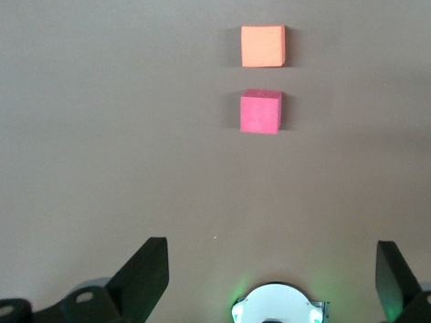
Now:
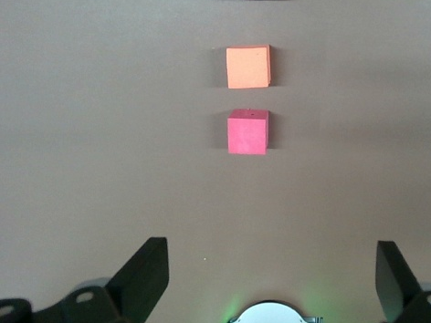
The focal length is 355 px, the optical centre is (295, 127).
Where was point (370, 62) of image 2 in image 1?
[385, 45]
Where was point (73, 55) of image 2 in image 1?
[93, 31]
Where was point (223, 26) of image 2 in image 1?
[239, 6]
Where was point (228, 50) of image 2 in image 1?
[243, 28]
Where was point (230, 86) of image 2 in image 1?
[244, 64]
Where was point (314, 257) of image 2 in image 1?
[323, 241]
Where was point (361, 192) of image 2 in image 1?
[372, 177]
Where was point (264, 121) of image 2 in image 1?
[277, 101]
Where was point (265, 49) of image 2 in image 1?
[280, 28]
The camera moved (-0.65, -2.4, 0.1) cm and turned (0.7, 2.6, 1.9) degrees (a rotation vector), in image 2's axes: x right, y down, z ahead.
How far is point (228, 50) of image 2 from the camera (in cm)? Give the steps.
In image 1: (243, 28)
Lens distortion: small
With the camera's turn undone = (243, 28) rotated by (-0.7, -2.6, -1.9) degrees = (223, 34)
Shift in y = 34 − 50 = -16 px
Pixels from centre = 34 − 127 = -93 px
Depth = (focal length × move down − pixels from centre × move ahead) / shift = (355 × (-2.4) − (-93) × 0.1) / (-16) = (-852 − (-9.3)) / (-16) = -842.7 / (-16) = 52.7 cm
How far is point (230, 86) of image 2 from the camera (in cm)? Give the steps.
In image 1: (244, 64)
Lens distortion: small
With the camera's turn undone = (244, 64) rotated by (-0.7, -2.6, -1.9) degrees = (226, 70)
Shift in y = 70 − 86 = -16 px
Pixels from centre = 70 − 127 = -57 px
Depth = (focal length × move down − pixels from centre × move ahead) / shift = (355 × (-2.4) − (-57) × 0.1) / (-16) = (-852 − (-5.7)) / (-16) = -846.3 / (-16) = 52.9 cm
